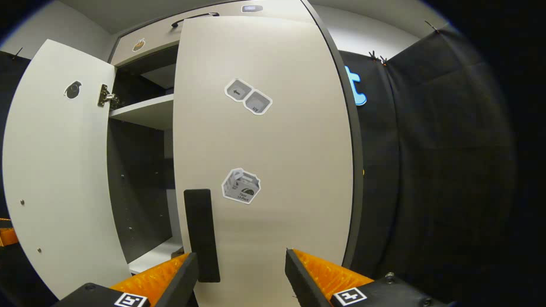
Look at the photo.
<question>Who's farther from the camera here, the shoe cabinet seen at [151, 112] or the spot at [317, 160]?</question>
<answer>The shoe cabinet seen at [151, 112]</answer>
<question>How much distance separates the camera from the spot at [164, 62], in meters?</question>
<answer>0.374 m</answer>
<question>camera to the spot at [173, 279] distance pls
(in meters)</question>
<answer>0.080 m</answer>
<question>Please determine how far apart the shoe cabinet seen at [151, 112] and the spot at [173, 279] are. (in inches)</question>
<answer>16.0 in</answer>
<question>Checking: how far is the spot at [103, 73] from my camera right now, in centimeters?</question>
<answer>26.9 cm</answer>
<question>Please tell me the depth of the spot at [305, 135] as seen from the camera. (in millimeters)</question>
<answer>268 mm</answer>
